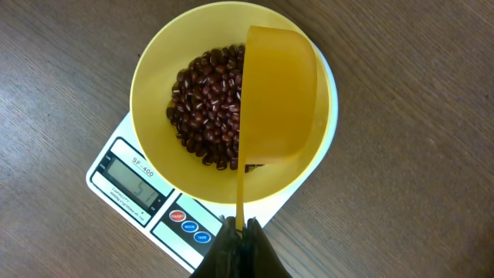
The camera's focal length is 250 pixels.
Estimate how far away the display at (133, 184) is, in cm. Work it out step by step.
Real size ~ 5.0 cm
Edge pixels: (110, 163), (152, 201)
Apparent size = sqrt((152 - 110)**2 + (201 - 163)**2) = 57 px
Depth = focal length * real size / apparent size = 250 * 5.0 / 57 = 21.9 cm
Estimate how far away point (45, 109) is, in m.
0.243
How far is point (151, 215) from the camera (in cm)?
22.4
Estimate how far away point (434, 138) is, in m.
0.222
